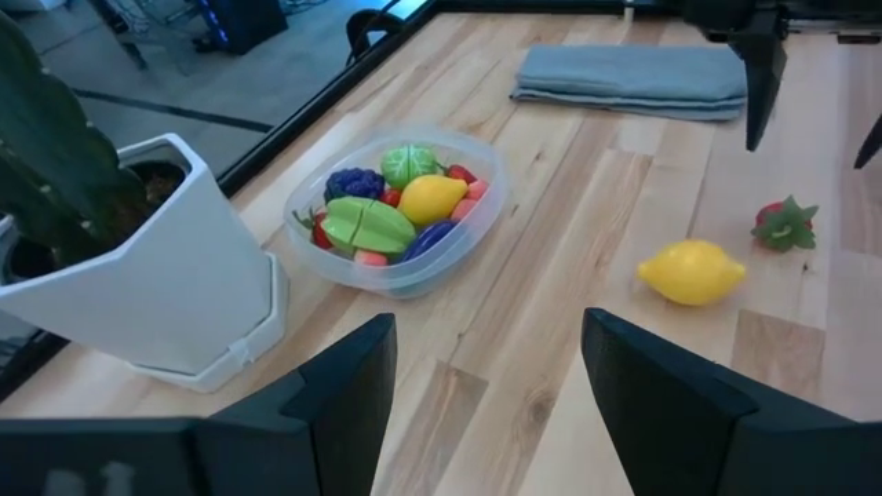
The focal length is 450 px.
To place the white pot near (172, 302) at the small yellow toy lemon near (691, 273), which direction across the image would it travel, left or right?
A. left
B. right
B
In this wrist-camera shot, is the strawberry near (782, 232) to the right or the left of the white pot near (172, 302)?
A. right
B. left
A
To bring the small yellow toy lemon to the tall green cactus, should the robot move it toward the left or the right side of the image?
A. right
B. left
B
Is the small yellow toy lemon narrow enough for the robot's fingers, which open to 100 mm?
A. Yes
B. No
A
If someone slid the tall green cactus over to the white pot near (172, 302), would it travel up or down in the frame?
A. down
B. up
A
